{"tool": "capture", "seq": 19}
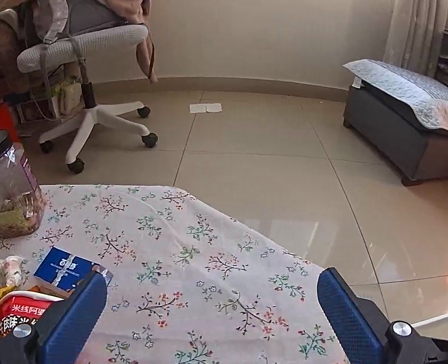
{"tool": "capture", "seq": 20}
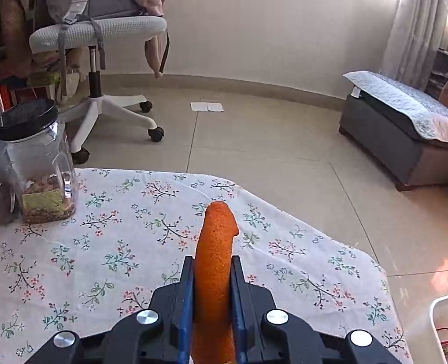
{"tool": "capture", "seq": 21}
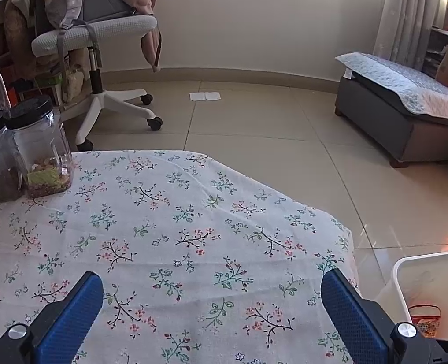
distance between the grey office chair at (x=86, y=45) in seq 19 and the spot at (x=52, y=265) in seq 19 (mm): 703
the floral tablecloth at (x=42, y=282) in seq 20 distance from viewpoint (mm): 259
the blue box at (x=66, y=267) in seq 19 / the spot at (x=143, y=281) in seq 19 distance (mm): 106
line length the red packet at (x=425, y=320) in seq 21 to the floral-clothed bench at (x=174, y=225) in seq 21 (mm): 477
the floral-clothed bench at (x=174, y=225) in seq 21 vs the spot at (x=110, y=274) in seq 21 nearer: spot at (x=110, y=274) in seq 21
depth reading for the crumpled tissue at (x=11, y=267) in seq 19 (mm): 280
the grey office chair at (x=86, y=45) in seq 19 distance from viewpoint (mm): 693
